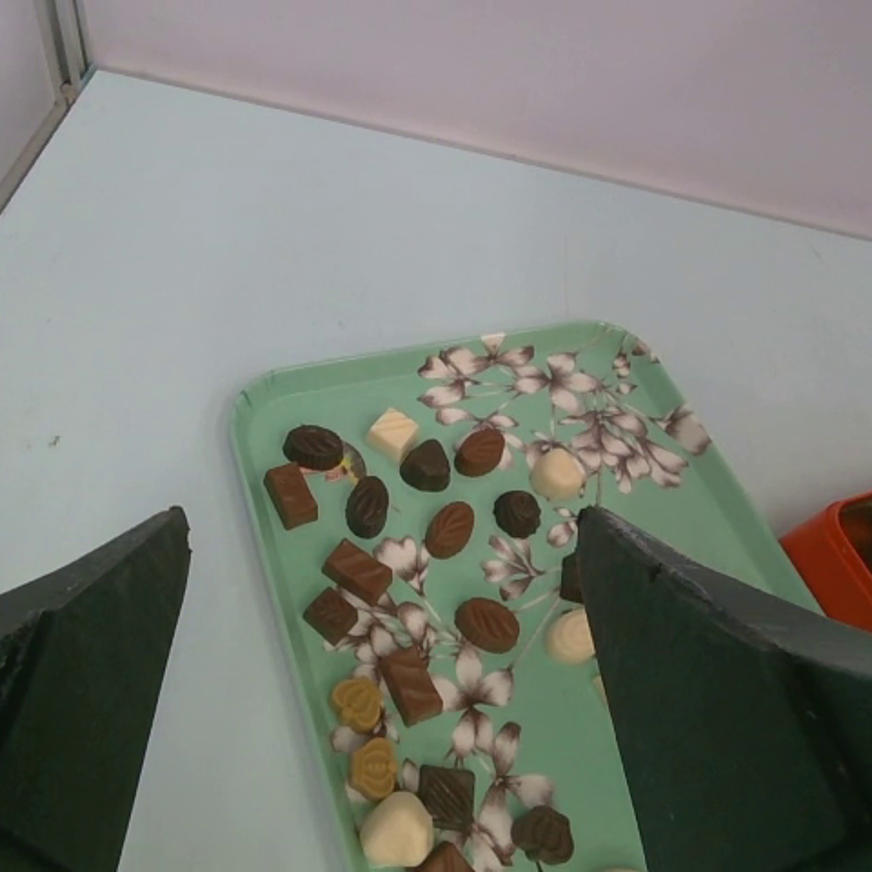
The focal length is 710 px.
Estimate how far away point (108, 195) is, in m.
0.53
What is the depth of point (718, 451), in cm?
47.1
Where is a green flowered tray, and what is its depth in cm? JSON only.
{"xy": [584, 389], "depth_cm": 50.0}
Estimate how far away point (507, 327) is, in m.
0.53
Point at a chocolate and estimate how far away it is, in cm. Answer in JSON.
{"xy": [349, 567], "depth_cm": 38.3}
